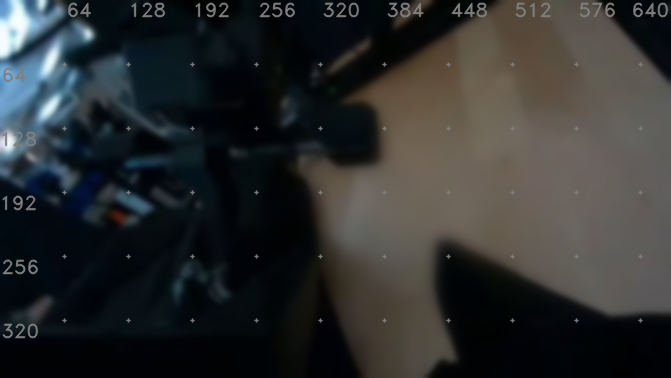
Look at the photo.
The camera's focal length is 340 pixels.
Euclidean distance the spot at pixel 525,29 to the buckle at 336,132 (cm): 25.8
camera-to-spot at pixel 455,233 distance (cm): 24.1
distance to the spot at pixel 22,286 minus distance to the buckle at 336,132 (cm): 220.1
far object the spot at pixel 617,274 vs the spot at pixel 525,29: spot at pixel 525,29
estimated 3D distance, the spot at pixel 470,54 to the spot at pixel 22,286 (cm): 323.6
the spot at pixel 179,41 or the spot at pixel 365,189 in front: spot at pixel 179,41
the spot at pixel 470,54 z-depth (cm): 36.8
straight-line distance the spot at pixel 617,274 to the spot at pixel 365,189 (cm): 21.8
